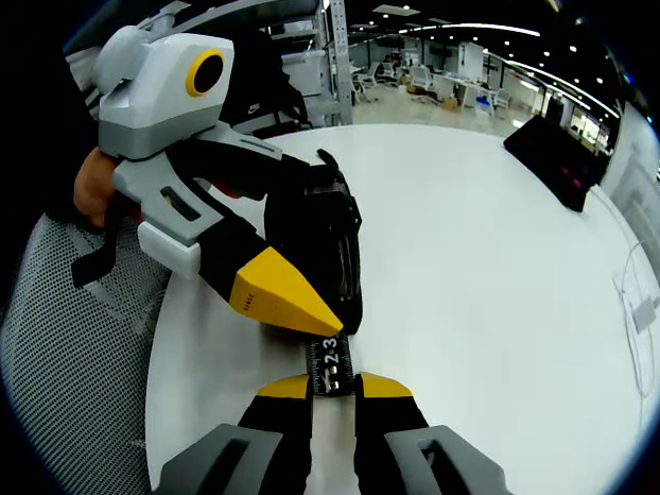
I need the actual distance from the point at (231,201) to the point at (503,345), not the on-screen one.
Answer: 34 cm
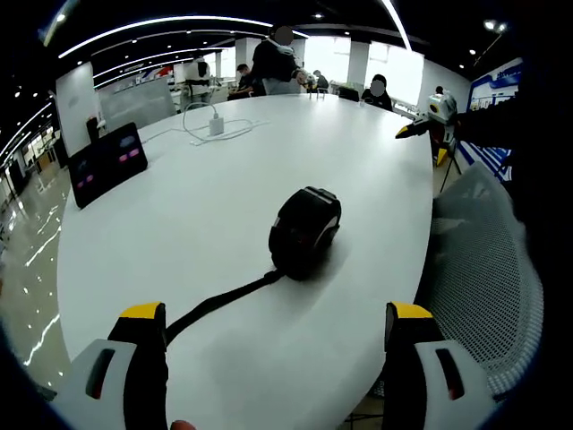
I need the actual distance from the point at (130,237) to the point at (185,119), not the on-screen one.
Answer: 74 cm
